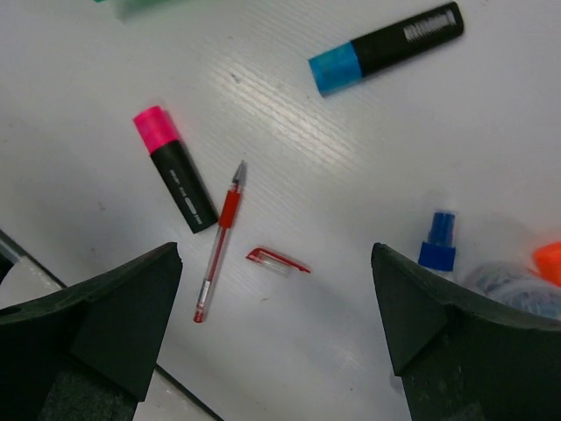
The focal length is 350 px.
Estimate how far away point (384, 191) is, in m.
0.252
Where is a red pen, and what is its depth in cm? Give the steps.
Position in the image: (234, 192)
Opposite edges: (195, 322), (244, 161)
Span in pixels = √((244 - 195)² + (322 - 161)²) = 168 px
True span ≈ 13.6 cm
Distance = focal length · true span / span in pixels = 350 · 13.6 / 168 = 28.3 cm
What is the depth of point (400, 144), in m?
0.248
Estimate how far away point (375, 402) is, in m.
0.262
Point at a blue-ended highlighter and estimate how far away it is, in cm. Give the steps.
Position in the image: (339, 67)
Opposite edges: (380, 29), (395, 63)
Span in pixels = √((395 - 380)² + (63 - 29)²) = 37 px
True span ≈ 2.5 cm
Distance = focal length · true span / span in pixels = 350 · 2.5 / 37 = 23.6 cm
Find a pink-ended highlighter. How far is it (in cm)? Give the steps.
Position in the image: (156, 129)
Opposite edges: (146, 109), (205, 228)
Span in pixels = √((205 - 146)² + (228 - 109)²) = 133 px
True span ≈ 10.4 cm
Distance = focal length · true span / span in pixels = 350 · 10.4 / 133 = 27.4 cm
